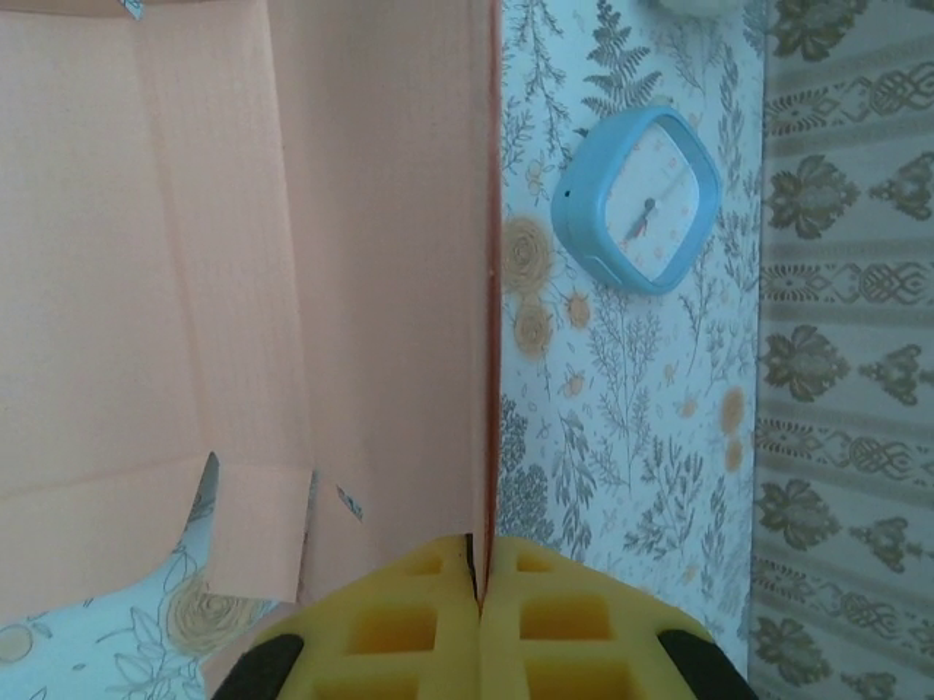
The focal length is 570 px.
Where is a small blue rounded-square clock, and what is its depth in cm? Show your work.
Pixel: (637, 196)
Opposite edges: (592, 277), (686, 121)
Size in pixels = sqrt((686 - 592)**2 + (277 - 121)**2) = 182 px
Actual size ~ 9.8 cm
Depth = focal length * actual size / size in pixels = 570 * 9.8 / 182 = 30.7 cm
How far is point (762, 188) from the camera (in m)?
0.502
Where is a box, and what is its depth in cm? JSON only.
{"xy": [251, 185], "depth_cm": 18.6}
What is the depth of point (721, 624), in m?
0.500
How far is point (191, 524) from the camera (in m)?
0.222
